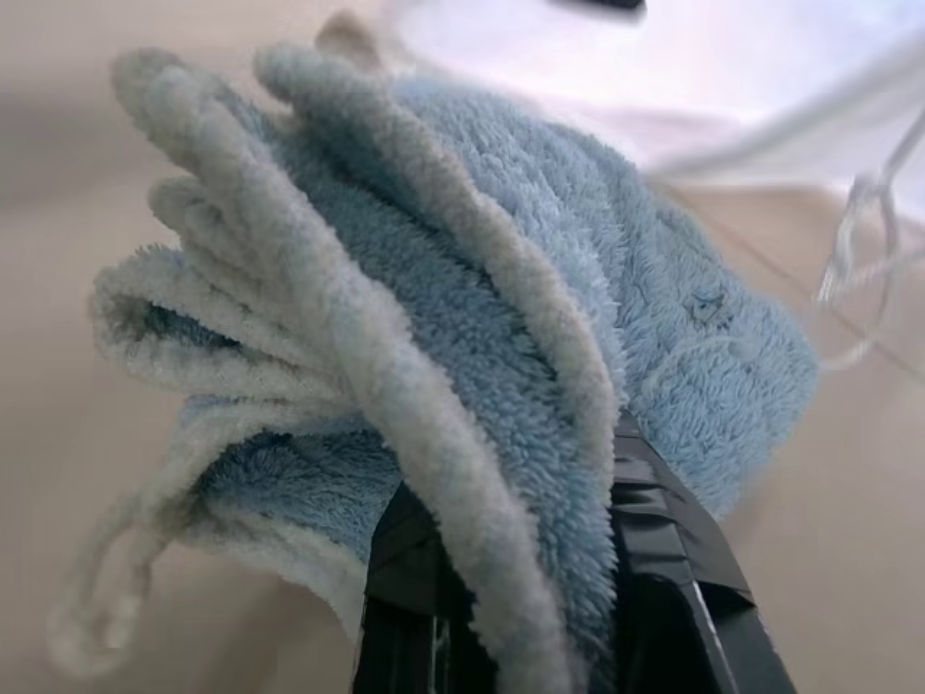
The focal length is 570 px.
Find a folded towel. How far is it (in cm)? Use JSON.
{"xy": [435, 291], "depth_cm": 6.0}
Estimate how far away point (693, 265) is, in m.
0.109
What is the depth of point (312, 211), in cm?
6.0
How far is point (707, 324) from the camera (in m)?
0.104
